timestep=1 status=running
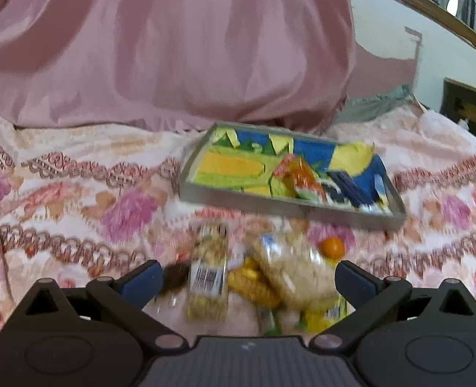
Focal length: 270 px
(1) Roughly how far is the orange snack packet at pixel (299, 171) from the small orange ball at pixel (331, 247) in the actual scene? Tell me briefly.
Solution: Looks like 15.5 centimeters.
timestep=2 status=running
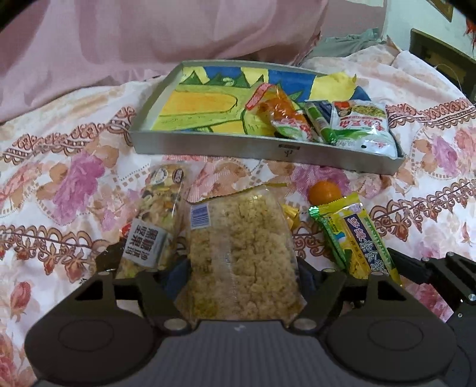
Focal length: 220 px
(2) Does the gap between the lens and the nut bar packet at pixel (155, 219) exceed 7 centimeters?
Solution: Yes
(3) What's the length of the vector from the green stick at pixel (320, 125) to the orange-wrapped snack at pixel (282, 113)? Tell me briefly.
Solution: Somewhere around 5.0 centimeters.
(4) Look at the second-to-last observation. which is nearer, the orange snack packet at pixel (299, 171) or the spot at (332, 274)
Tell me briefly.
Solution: It looks like the spot at (332, 274) is nearer.
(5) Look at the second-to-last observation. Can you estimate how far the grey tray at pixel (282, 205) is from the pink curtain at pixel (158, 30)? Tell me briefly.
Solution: I'd say 51.3 centimeters.
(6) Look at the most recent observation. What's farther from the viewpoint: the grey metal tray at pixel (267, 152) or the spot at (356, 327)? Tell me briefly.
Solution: The grey metal tray at pixel (267, 152) is deeper.
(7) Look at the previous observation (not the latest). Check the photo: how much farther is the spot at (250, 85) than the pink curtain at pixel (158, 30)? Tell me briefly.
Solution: About 11.5 centimeters further away.
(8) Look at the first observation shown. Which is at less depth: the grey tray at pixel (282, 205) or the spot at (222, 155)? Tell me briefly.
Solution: The grey tray at pixel (282, 205) is nearer.
